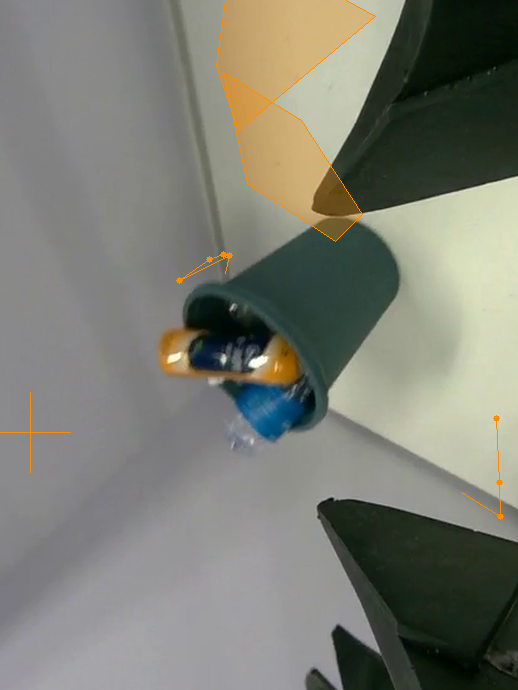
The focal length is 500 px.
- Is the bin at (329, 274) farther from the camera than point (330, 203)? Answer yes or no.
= yes
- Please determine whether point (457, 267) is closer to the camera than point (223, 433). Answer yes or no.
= yes
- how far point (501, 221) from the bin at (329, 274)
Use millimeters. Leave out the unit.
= 200
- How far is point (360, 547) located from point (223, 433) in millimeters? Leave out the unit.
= 922
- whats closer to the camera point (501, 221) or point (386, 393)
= point (501, 221)
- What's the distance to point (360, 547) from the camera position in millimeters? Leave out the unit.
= 117
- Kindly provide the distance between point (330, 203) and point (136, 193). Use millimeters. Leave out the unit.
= 706
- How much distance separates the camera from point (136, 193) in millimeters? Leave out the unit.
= 781
